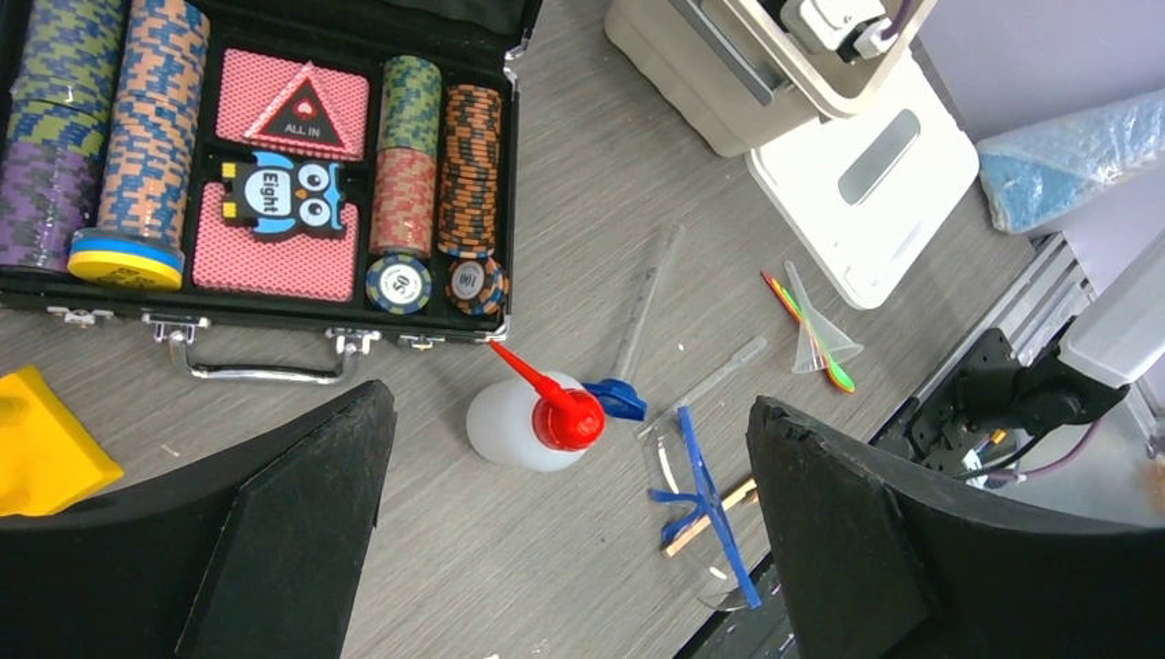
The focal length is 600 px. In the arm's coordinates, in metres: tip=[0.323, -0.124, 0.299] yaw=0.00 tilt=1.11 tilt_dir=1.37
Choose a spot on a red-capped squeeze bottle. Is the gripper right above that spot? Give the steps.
Red-capped squeeze bottle: at (529, 419)
Going straight down, the gripper lands at: (419, 435)
Gap right in the picture ≈ 0.044 m
Gap up in the picture ≈ 0.006 m
Picture right, in the arm's axes = (cos(yaw), sin(yaw)) = (cos(0.00), sin(0.00)) = (1.000, 0.000)
Picture up, in the arm's axes = (-sin(yaw), cos(yaw)) = (0.000, 1.000)
Move = gap right * picture right + gap up * picture up = 0.044 * (1.000, 0.000) + 0.006 * (0.000, 1.000) = (0.044, 0.006) m
Goal = tip + move = (0.323, -0.124) + (0.044, 0.006) = (0.367, -0.118) m
Length of the move = sqrt(0.044^2 + 0.006^2) = 0.044 m
Lined up (within 0.02 m)? 0.044 >= 0.02, so no
